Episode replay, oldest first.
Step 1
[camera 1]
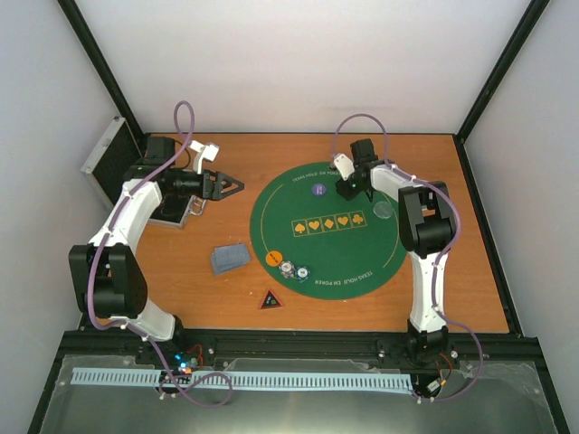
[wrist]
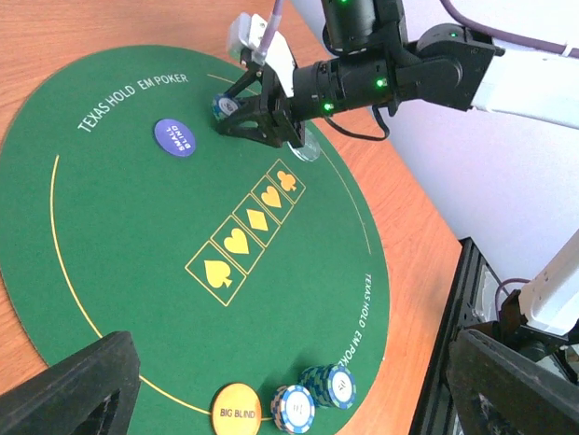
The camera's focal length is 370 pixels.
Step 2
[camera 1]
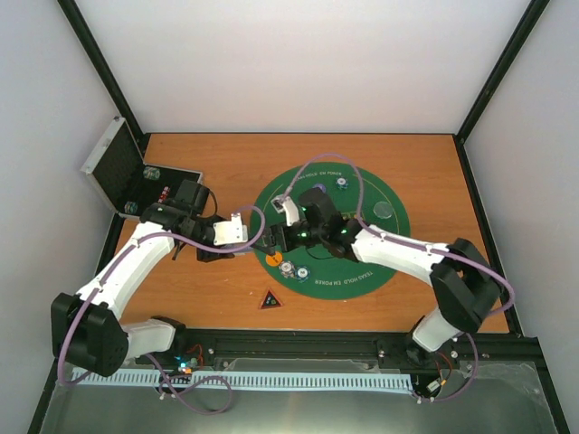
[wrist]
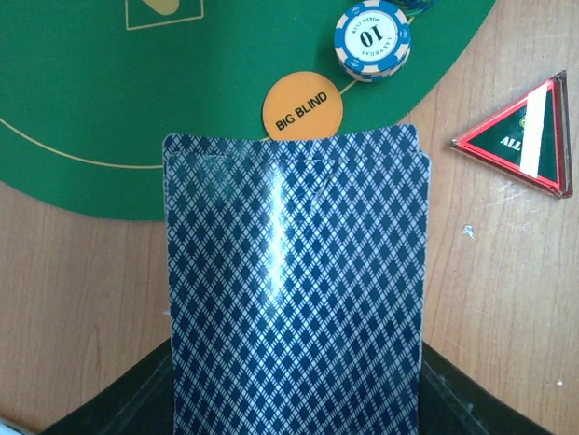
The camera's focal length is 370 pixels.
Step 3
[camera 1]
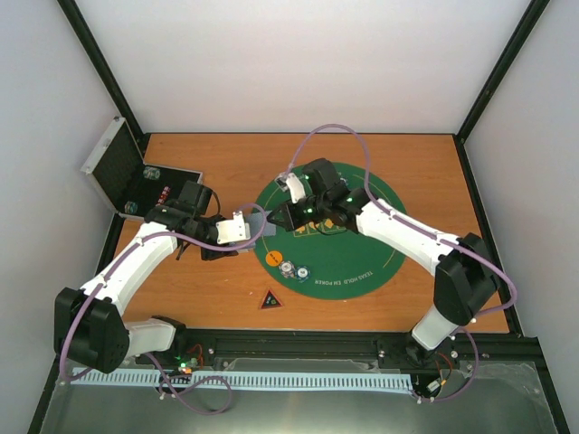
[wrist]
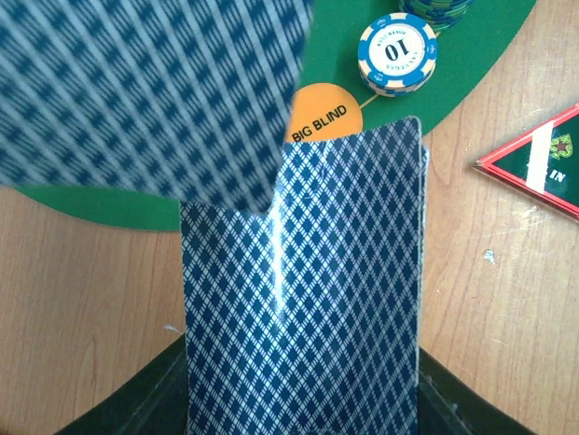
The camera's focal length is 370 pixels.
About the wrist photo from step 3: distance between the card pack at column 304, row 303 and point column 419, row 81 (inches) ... 6.1
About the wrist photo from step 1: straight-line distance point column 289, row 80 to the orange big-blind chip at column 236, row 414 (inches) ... 12.9
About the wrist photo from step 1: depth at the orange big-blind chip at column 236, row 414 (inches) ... 12.1
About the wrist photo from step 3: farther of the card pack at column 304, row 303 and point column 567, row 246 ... point column 567, row 246
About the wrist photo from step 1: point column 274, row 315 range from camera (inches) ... 15.1
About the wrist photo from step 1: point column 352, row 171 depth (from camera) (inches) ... 24.4
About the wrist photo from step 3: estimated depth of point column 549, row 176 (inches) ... 7.6
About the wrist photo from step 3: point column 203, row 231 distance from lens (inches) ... 3.1
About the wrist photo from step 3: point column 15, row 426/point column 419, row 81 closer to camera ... point column 419, row 81
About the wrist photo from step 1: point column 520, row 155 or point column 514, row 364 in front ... point column 514, row 364
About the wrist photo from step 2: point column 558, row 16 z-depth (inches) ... 8.1
